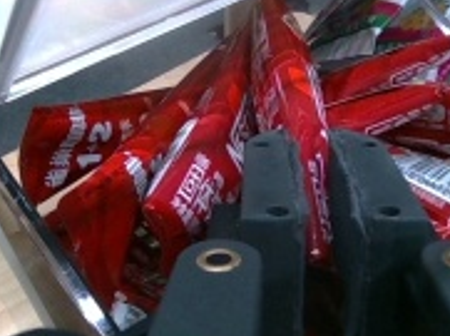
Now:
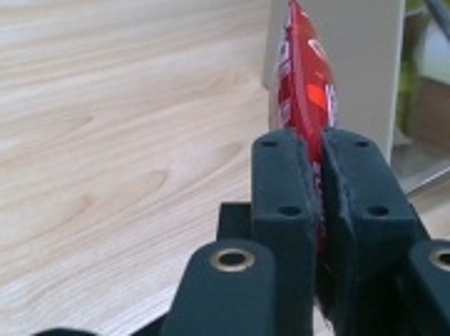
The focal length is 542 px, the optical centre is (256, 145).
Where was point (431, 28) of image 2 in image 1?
out of view
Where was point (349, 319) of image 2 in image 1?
on the gripper
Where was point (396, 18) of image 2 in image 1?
out of view
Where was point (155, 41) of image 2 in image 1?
out of view
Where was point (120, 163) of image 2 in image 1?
out of view
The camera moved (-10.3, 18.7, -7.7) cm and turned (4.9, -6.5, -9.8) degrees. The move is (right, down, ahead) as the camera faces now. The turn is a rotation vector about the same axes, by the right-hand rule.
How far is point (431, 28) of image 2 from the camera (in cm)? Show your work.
Match in image 1: out of view, so can't triangulate
Depth by eye: about 24.7 cm
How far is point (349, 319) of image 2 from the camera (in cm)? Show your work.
Match in image 1: it moves with the camera, so can't triangulate
Depth by eye: about 8.1 cm
